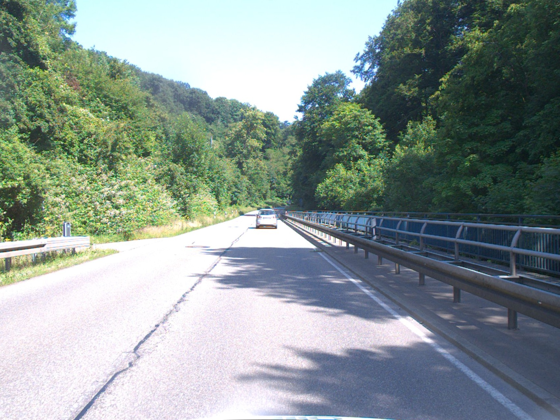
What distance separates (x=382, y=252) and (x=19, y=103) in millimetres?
19711

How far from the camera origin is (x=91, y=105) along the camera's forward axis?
130 feet

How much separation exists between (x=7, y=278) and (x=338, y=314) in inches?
284

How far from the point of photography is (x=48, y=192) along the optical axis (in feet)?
81.7

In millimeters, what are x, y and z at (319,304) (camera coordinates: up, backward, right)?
(-1272, -8029, 559)

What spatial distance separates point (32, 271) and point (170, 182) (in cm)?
3276

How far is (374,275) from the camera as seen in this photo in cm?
1162

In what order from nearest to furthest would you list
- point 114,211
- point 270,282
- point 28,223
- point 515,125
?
point 270,282 < point 28,223 < point 114,211 < point 515,125

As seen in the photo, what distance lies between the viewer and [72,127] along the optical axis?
32046 mm

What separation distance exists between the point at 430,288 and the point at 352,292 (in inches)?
49.4

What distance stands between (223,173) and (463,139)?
4714 centimetres

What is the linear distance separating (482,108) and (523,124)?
3.39m

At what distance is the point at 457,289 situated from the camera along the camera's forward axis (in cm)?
901

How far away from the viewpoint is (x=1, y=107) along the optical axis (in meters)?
25.4

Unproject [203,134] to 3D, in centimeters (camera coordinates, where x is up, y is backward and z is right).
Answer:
(592, -4663, -631)

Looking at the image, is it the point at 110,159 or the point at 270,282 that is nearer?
the point at 270,282

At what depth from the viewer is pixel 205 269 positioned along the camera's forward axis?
12.8 meters

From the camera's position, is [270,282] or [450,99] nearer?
[270,282]

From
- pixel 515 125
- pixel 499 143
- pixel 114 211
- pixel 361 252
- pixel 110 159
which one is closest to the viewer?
pixel 361 252

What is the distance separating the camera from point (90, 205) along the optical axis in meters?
28.6

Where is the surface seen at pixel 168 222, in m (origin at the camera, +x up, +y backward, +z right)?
(-0.75, -34.91, -6.92)

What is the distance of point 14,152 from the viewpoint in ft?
70.1

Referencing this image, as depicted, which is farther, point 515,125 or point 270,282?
point 515,125
